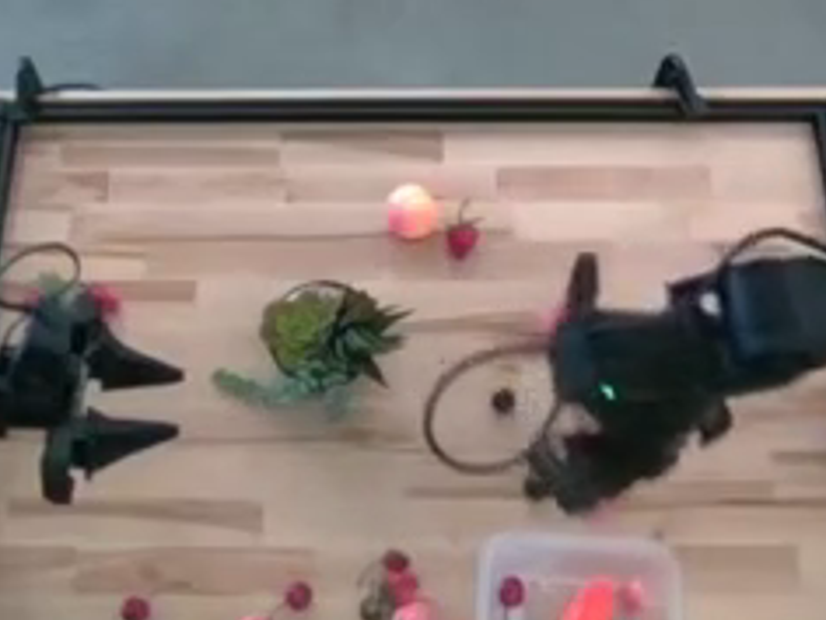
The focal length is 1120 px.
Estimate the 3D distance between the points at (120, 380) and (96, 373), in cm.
2.2
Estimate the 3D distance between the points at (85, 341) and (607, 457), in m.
0.445
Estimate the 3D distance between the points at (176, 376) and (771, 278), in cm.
49.2
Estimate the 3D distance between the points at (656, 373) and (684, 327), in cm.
3.4
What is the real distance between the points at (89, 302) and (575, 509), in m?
0.445
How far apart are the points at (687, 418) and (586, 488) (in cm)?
8.5
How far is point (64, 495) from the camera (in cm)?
84.3
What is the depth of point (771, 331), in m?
0.680
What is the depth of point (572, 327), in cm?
73.4
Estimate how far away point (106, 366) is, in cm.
93.6
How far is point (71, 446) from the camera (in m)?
0.830
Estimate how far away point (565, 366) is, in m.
0.738
